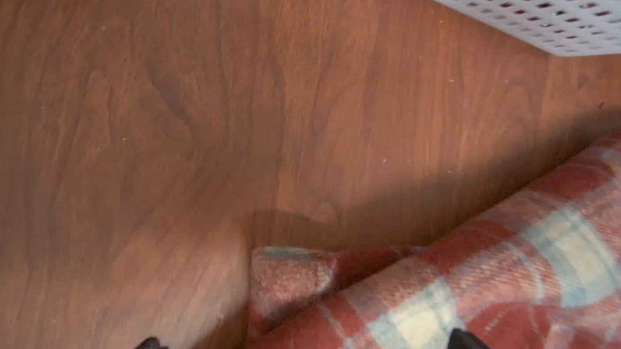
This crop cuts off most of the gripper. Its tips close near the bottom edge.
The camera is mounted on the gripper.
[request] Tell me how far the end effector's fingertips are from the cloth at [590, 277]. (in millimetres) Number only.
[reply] 179
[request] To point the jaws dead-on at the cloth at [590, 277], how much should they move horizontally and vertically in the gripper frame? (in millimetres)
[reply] right by 162 / down by 41
